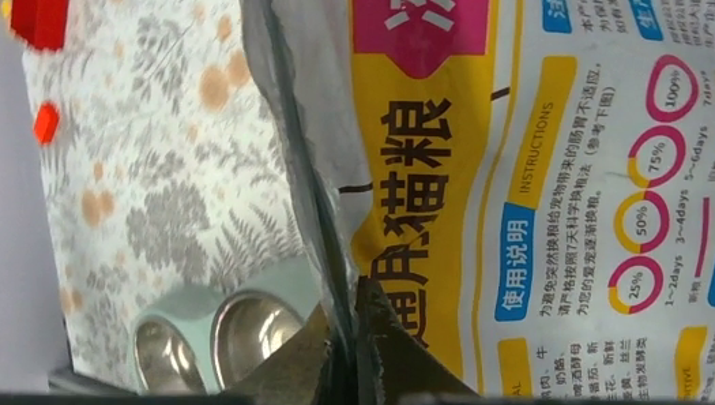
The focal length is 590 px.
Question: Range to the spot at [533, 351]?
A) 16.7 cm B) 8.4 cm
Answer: A) 16.7 cm

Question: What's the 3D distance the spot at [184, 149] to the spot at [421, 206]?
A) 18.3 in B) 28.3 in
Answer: A) 18.3 in

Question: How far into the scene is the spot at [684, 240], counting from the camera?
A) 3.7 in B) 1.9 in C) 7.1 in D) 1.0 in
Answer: C) 7.1 in

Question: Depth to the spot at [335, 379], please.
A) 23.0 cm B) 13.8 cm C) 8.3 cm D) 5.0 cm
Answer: C) 8.3 cm

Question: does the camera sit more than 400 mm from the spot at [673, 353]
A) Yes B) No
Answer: B) No

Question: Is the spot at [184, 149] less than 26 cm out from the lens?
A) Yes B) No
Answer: B) No

